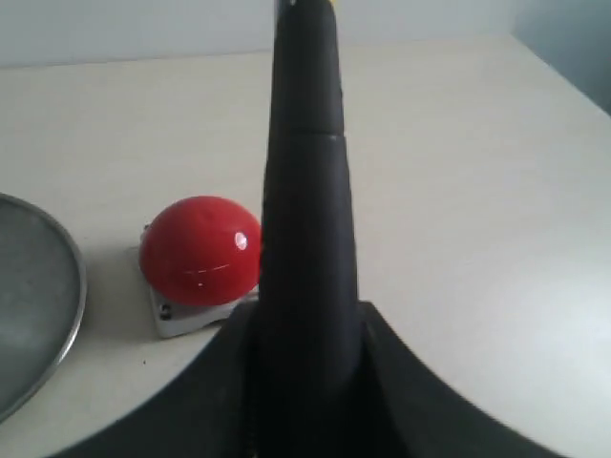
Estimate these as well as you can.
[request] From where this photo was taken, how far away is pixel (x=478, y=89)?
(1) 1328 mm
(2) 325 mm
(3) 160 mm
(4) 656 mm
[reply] 4
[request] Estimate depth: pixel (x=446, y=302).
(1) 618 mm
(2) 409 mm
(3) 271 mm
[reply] 2
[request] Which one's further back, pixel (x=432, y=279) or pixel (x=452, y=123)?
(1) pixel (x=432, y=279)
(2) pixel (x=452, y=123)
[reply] 2
